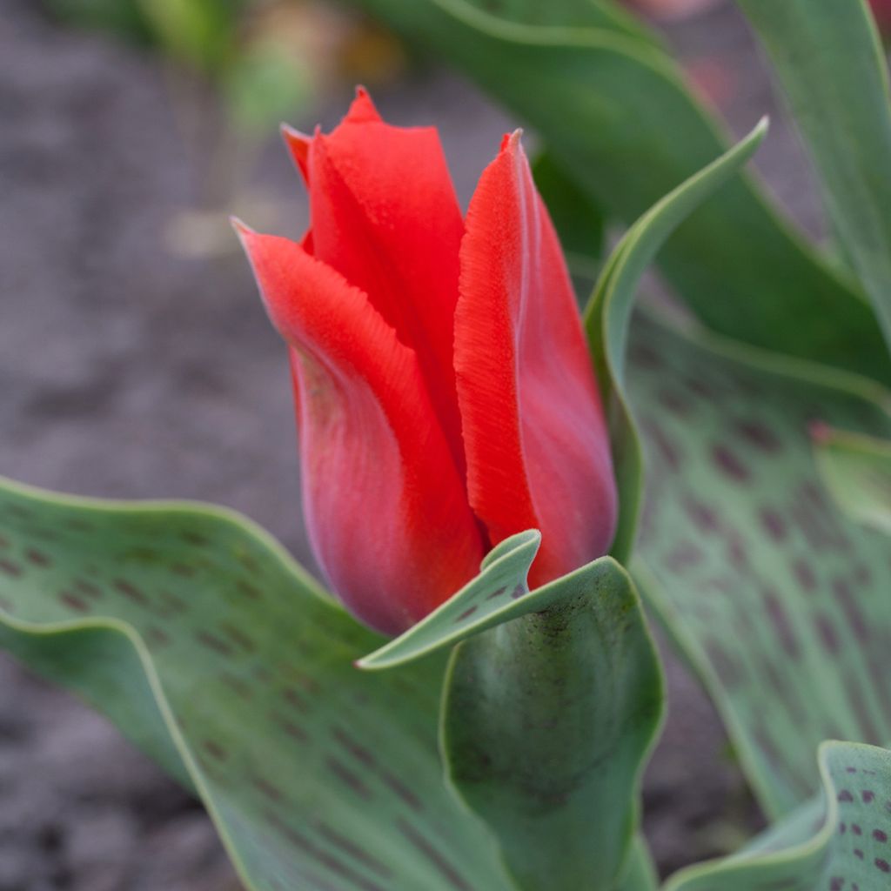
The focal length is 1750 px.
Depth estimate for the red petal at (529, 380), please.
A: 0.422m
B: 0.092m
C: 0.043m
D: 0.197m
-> D
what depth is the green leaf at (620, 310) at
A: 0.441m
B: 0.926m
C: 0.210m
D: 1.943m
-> C
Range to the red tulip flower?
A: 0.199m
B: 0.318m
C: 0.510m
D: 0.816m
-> A
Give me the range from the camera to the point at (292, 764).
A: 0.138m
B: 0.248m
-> B
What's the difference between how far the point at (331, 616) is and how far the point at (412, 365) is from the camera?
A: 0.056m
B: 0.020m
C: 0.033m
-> A
